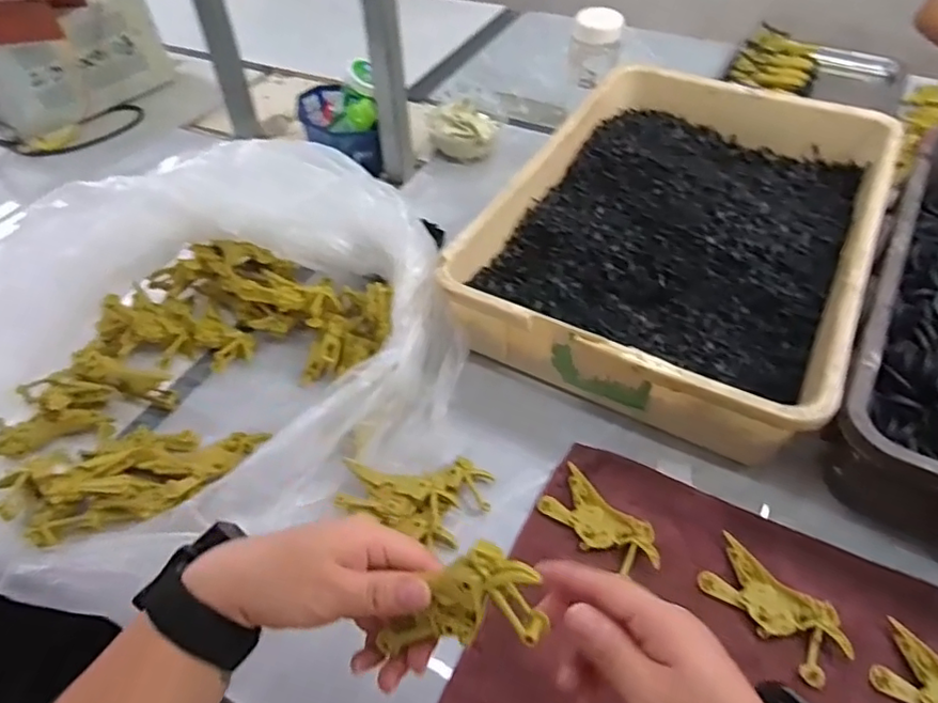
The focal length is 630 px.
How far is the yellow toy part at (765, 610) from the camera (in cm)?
46.0
